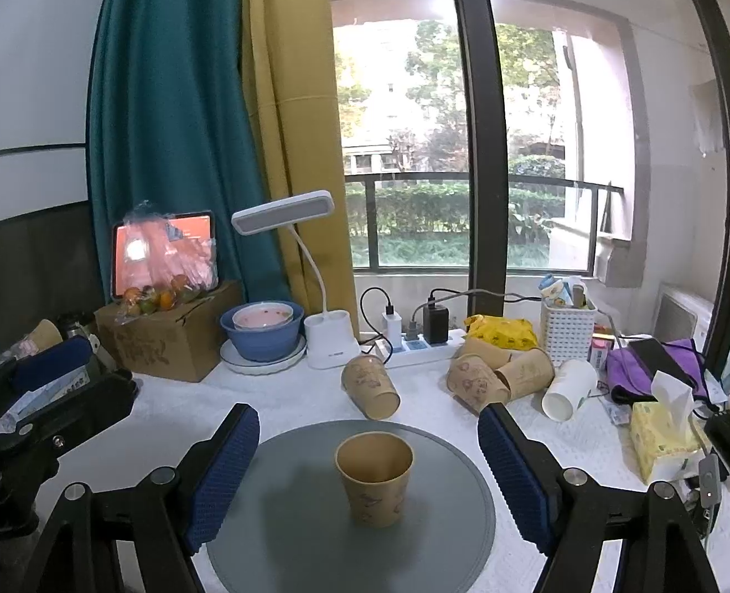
**Question:** distance from camera to the spot at 201,422? A rough figure will do. Use a full sentence.
**Answer:** Relative to the camera, the spot at 201,422 sits at a depth of 441 millimetres.

**Question:** Does the spot at 610,507 lie farther from the camera than the spot at 450,549? Answer yes or no.
**Answer:** No.

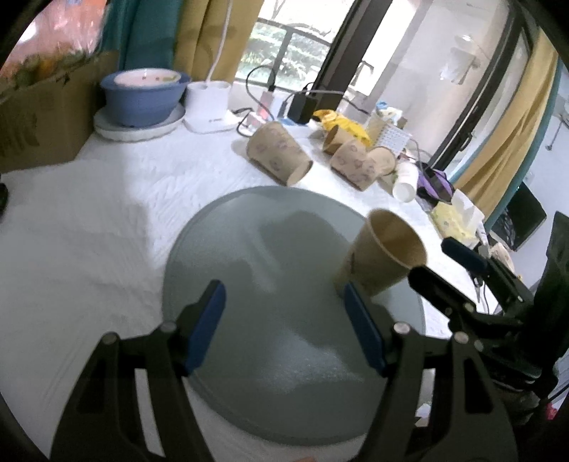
**Question:** distance from camera to the spot at 135,141? A rough figure will do. Use a full sentence.
**Answer:** Relative to the camera, the spot at 135,141 sits at a depth of 264 millimetres.

**Question:** Does the spot at 355,264 lie farther from the camera than the spot at 274,263? Answer yes or no.
**Answer:** No.

